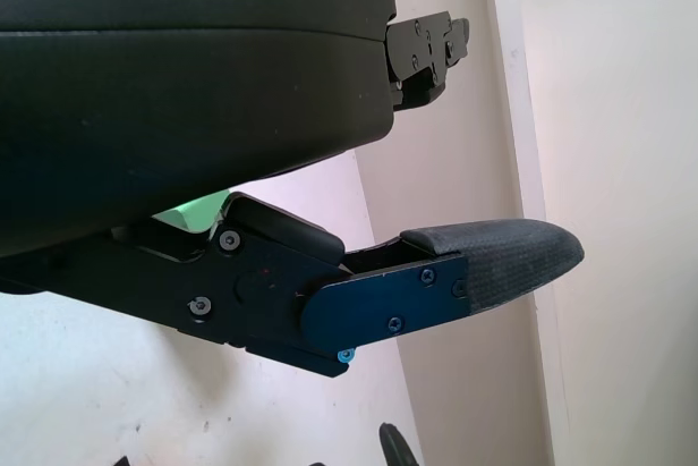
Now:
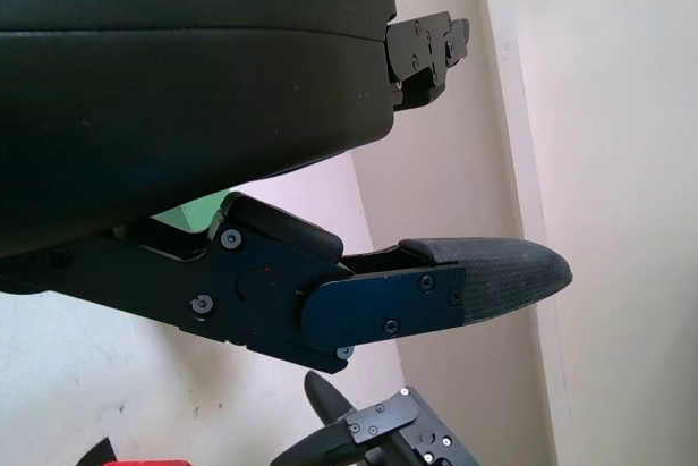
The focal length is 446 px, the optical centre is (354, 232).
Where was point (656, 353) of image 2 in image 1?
[654, 360]
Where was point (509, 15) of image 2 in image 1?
[516, 27]
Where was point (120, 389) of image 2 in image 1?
[137, 410]
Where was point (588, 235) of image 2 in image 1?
[590, 244]
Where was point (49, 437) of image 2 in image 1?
[73, 459]
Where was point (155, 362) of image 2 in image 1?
[169, 381]
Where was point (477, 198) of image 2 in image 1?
[481, 207]
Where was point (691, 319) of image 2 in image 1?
[690, 328]
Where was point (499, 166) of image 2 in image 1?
[503, 175]
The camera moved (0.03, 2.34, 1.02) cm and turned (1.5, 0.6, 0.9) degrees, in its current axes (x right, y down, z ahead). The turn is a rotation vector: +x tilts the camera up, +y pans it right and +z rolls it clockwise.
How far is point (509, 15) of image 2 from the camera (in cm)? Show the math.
In image 1: (516, 27)
Lens distortion: small
Corrected for the turn = (516, 27) rotated by (-1.5, -0.6, -0.9) degrees = (506, 39)
Disparity in y = 39 - 15 = 24 px
Pixels from centre = 39 - 232 = -193 px
Depth = (focal length × move down - pixels from centre × move ahead) / disparity = (446 × 2.34 - (-193) × 1.02) / 24 = (1043.64 - (-196.86)) / 24 = 1240.5 / 24 = 51.7 cm
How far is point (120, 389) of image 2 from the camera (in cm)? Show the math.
In image 1: (137, 410)
Lens distortion: small
Corrected for the turn = (137, 410) rotated by (-1.5, -0.6, -0.9) degrees = (132, 428)
Disparity in y = 428 - 389 = 39 px
Pixels from centre = 428 - 232 = 196 px
Depth = (focal length × move down - pixels from centre × move ahead) / disparity = (446 × 2.34 - 196 × 1.02) / 39 = (1043.64 - 199.92) / 39 = 843.72 / 39 = 21.6 cm
